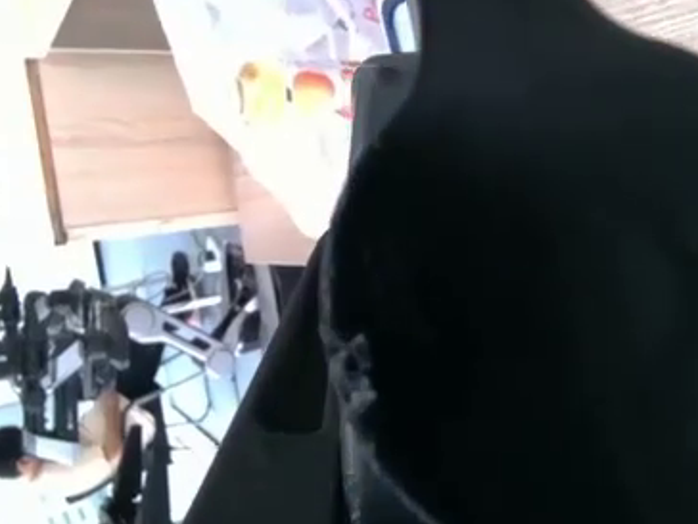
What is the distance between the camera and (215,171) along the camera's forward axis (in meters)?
1.038

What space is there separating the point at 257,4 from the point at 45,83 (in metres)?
0.452

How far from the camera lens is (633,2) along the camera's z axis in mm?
389

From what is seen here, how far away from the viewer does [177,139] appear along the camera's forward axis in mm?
1000

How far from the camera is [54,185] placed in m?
0.918

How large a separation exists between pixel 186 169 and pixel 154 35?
20.1cm

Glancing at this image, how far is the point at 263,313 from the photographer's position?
2.270 meters

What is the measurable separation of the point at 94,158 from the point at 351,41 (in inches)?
21.25

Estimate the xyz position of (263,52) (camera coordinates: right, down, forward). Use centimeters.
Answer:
(-7.6, -18.9, 57.4)

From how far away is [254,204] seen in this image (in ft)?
3.187

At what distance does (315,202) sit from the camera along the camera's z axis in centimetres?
62.6

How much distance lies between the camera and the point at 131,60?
0.951 metres

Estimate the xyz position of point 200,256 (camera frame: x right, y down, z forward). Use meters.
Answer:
(-0.711, -0.029, 3.098)

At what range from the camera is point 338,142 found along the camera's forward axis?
61.3 cm

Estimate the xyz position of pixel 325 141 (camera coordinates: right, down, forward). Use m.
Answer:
(-0.022, -0.118, 0.616)
